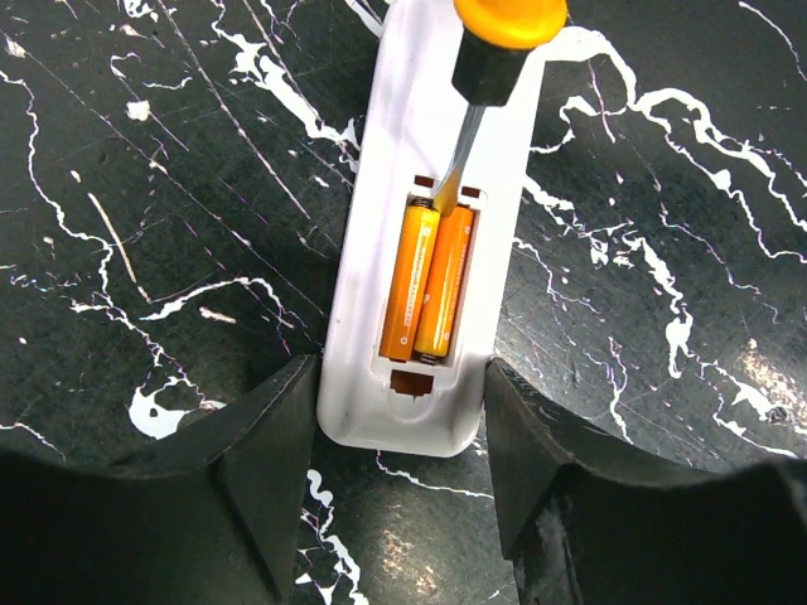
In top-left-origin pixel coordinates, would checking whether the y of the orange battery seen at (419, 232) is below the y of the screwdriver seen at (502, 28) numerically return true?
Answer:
no
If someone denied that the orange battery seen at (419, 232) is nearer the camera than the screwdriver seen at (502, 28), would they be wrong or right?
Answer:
right
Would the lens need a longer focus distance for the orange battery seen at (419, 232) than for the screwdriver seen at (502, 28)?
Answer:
yes
